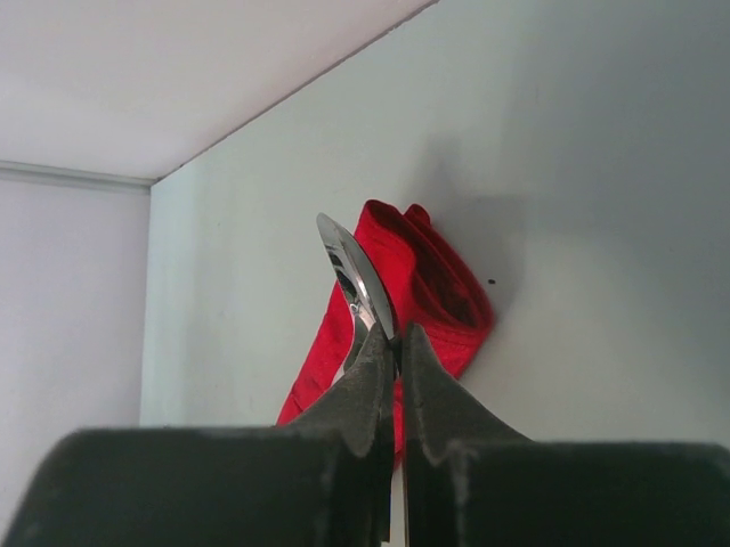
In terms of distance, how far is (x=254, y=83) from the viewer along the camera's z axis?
370mm

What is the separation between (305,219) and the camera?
331 mm

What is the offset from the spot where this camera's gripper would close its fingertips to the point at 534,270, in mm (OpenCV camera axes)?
(48, -18, 16)

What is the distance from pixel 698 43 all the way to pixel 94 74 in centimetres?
39.6

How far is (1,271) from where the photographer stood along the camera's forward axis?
0.902 metres

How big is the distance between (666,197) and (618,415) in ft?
0.206

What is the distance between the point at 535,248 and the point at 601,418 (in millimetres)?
58

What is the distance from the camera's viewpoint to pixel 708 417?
115 mm

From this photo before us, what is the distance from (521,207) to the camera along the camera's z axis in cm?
17.1

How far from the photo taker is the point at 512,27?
0.178 m

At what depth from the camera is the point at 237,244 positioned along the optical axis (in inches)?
17.96

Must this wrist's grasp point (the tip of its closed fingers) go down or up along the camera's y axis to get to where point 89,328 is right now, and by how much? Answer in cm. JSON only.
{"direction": "down", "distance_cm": 8.8}

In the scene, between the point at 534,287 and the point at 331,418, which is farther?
the point at 534,287

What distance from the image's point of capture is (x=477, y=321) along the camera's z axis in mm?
175

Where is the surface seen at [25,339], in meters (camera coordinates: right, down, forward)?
(-0.605, 0.118, 0.924)

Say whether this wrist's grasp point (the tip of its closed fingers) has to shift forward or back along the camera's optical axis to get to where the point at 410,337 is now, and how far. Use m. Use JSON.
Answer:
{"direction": "back", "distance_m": 0.023}

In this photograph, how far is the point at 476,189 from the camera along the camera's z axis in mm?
191

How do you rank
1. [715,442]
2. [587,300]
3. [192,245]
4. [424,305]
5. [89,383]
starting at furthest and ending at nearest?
1. [89,383]
2. [192,245]
3. [424,305]
4. [587,300]
5. [715,442]

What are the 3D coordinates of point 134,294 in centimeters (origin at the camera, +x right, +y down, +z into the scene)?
(-45.4, 4.2, 100.8)

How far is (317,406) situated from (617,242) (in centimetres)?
10.3

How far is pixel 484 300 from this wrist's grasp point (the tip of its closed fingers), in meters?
0.046

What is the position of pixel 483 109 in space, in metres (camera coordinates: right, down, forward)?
(0.046, -0.064, 0.189)

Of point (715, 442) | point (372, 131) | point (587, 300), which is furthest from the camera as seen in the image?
point (372, 131)

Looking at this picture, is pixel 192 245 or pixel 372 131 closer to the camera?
pixel 372 131

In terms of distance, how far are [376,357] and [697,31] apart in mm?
118
